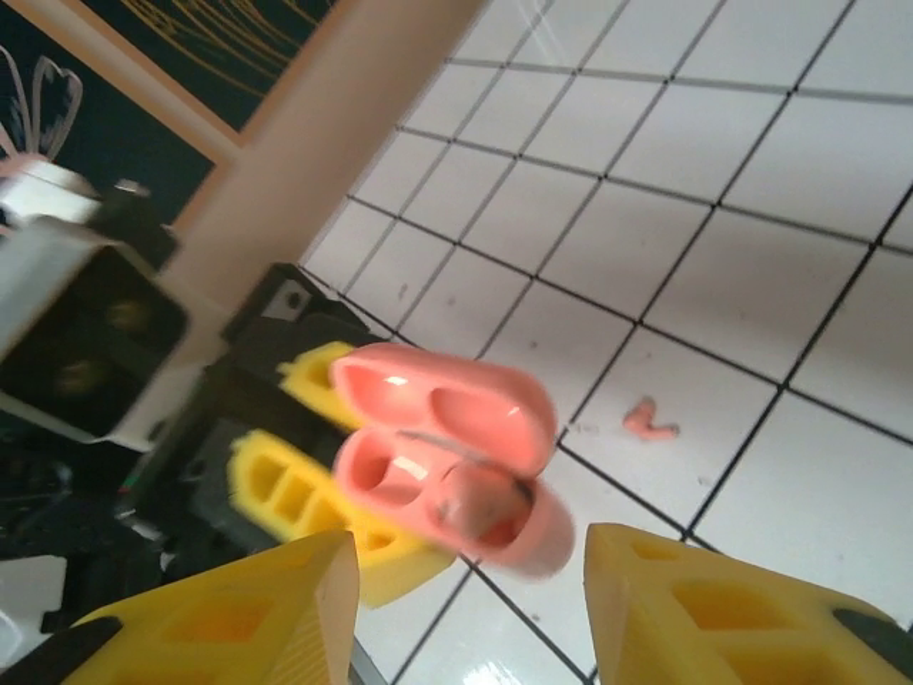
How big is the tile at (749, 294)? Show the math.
Actual span ~ 9.4 cm
Endpoints: (713, 351), (792, 228)
Span in pixels = sqrt((792 - 713)**2 + (351 - 228)**2) = 146 px
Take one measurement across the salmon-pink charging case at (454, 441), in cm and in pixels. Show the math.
Actual span ~ 4.0 cm
Endpoints: (434, 540), (471, 361)
Span in pixels = sqrt((471 - 434)**2 + (540 - 361)**2) = 183 px
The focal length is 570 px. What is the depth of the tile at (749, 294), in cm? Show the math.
Distance from the camera = focal length * actual span / span in pixels = 570 * 9.4 / 146 = 36.7 cm
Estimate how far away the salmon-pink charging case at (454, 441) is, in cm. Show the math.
Distance from the camera = focal length * actual span / span in pixels = 570 * 4.0 / 183 = 12.5 cm
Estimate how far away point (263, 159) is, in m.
0.659
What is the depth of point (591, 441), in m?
0.370
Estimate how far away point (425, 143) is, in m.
0.619
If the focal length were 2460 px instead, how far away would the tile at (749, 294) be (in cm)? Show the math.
Distance from the camera = focal length * actual span / span in pixels = 2460 * 9.4 / 146 = 158.4 cm
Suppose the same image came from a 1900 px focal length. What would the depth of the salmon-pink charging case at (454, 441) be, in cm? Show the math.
Distance from the camera = focal length * actual span / span in pixels = 1900 * 4.0 / 183 = 41.5 cm
